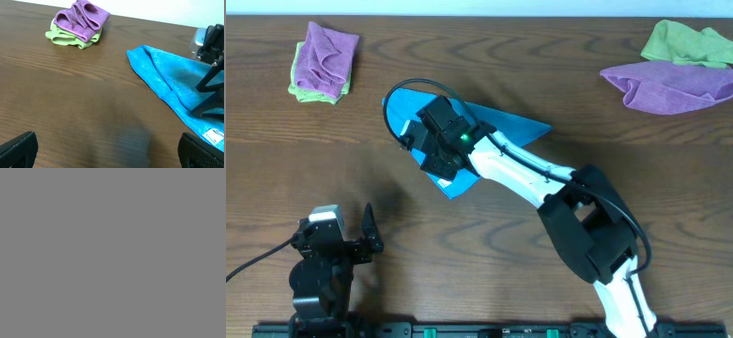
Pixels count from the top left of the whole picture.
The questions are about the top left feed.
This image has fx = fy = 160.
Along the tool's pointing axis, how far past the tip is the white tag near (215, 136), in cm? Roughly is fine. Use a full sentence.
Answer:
Measured along the approach axis, the fingertips are short of the white tag near (215, 136) by 12 cm.
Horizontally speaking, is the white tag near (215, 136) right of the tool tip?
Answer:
Yes.
